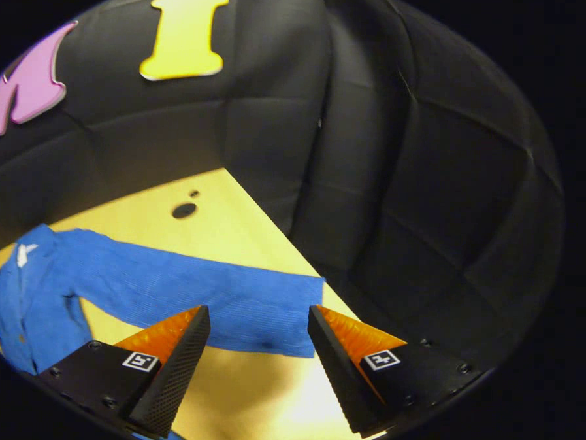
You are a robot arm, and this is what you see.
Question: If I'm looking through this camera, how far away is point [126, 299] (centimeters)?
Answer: 19.4 cm.

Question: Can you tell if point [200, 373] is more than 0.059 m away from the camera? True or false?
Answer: True.

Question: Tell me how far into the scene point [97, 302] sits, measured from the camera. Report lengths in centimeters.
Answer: 17.3 cm.

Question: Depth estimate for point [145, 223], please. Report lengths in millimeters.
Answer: 319 mm.

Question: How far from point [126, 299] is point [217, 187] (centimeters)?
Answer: 32.0 cm.

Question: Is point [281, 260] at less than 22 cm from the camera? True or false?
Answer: False.

